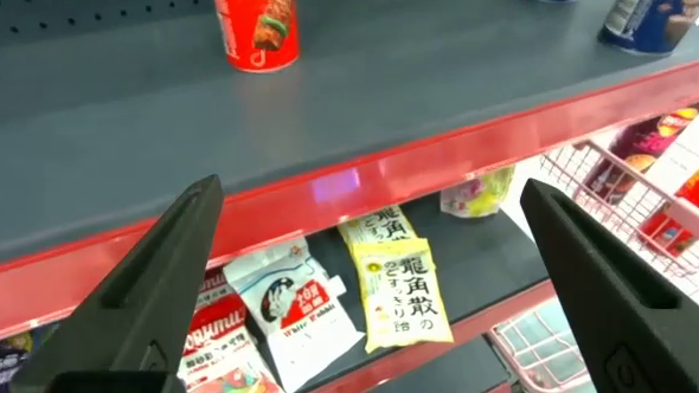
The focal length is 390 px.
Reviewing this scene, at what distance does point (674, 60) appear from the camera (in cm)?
34.9

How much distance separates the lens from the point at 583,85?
31.6 centimetres

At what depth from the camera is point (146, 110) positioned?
0.986 ft

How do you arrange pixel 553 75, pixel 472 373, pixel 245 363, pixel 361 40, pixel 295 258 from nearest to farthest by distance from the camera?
pixel 553 75, pixel 361 40, pixel 245 363, pixel 295 258, pixel 472 373

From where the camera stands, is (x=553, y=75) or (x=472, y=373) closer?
(x=553, y=75)

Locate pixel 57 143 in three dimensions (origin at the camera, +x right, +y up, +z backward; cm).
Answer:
(-20.7, 3.7, -27.2)

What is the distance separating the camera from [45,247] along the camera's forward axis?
20.8 cm

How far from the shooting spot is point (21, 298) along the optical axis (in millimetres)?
208

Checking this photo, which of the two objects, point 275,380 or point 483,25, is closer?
point 483,25

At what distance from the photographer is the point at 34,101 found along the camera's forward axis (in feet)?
1.03

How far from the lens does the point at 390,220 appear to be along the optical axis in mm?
724

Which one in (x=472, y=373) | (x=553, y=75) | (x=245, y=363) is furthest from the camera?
(x=472, y=373)

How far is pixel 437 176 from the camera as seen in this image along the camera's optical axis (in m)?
0.28

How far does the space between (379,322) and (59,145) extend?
1.513ft

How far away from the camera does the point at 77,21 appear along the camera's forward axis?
0.39 meters

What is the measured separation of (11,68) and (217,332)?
38.5cm

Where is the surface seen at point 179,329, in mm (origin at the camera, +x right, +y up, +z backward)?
(-42, -33, -93)

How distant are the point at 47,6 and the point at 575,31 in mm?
520

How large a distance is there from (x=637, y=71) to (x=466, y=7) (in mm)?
193

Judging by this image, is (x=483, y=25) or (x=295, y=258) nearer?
(x=483, y=25)

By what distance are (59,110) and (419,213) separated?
59.7cm

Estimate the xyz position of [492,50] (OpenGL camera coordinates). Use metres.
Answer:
(0.133, 0.135, -0.361)

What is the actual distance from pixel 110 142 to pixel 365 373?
0.46m
